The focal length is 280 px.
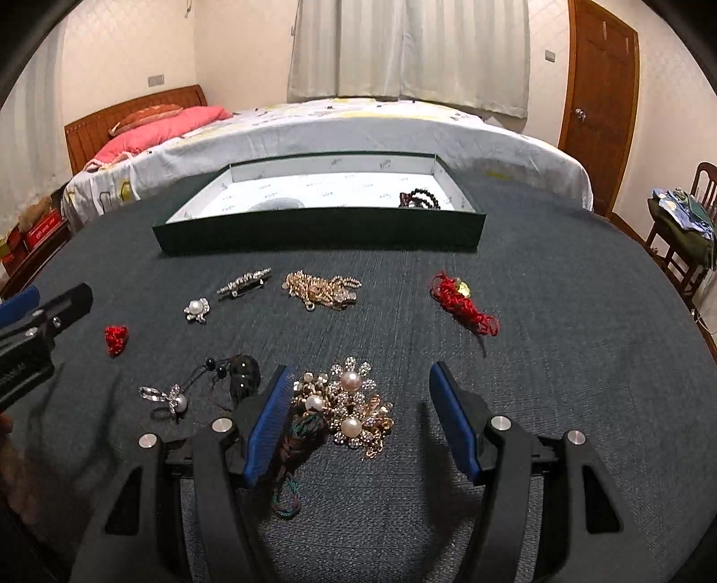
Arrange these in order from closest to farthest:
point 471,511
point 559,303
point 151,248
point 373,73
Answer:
point 471,511, point 559,303, point 151,248, point 373,73

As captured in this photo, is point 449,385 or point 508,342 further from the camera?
point 508,342

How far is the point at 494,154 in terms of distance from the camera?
18.83 inches

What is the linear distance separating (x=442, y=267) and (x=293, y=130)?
521 mm

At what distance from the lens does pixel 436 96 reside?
138.6cm

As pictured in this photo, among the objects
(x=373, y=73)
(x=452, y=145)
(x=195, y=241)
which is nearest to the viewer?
(x=195, y=241)

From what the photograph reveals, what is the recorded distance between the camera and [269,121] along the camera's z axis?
26.85 inches

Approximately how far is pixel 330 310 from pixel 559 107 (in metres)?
2.34

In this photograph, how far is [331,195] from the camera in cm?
31.5

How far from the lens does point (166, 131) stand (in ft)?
2.94

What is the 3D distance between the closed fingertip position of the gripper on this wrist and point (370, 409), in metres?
0.02

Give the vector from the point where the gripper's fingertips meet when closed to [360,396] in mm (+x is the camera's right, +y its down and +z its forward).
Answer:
(-1, 6, -10)

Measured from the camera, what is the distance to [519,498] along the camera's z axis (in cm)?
4.3

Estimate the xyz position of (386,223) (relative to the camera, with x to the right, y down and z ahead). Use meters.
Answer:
(0.020, -0.065, 0.218)

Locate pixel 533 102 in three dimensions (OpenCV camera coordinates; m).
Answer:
(1.239, -1.440, 1.286)

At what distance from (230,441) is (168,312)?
6.43 inches

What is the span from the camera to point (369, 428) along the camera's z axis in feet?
0.38

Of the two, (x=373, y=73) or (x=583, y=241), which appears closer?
(x=583, y=241)

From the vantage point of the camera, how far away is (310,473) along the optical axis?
10.5 centimetres

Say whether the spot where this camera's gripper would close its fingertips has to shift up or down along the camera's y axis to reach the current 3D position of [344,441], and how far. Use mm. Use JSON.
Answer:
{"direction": "down", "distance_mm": 29}

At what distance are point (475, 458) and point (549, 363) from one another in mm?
119

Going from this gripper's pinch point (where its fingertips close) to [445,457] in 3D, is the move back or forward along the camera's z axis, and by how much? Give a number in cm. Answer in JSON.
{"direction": "back", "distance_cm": 2.0}

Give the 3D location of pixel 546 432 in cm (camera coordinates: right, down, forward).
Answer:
(9.9, 7.0, 11.0)

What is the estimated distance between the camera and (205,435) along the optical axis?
63mm

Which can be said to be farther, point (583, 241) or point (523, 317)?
point (583, 241)

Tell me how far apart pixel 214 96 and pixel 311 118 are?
1953mm

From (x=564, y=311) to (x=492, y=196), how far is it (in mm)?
209
